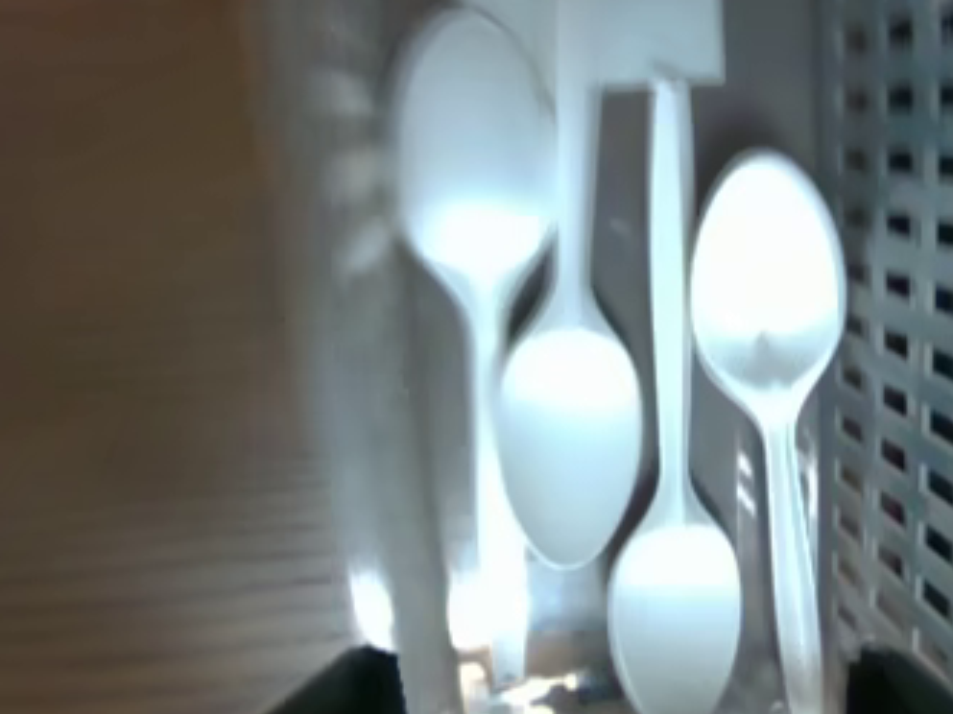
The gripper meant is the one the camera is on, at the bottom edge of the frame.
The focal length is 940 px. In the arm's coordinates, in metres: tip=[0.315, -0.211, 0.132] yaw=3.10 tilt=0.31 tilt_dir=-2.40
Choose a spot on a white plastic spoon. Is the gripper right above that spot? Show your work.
White plastic spoon: at (675, 585)
Where the gripper would land: (484, 371)
Offset right in the picture ≈ 0.047 m
Offset up in the picture ≈ -0.059 m
Picture right, in the arm's axes = (cos(yaw), sin(yaw)) = (cos(3.10), sin(3.10)) = (-0.999, 0.042)
Picture up, in the arm's axes = (-sin(yaw), cos(yaw)) = (-0.042, -0.999)
Move = offset right · picture right + offset up · picture up = 0.047 · (-0.999, 0.042) + (-0.059) · (-0.042, -0.999) = (-0.044, 0.061) m
New position = tip + move = (0.315, -0.211) + (-0.044, 0.061) = (0.271, -0.150) m
Distance to move = √((-0.044)² + 0.061²) = 0.075 m
Lined up (within 0.02 m)? 0.075 ≥ 0.02, so no
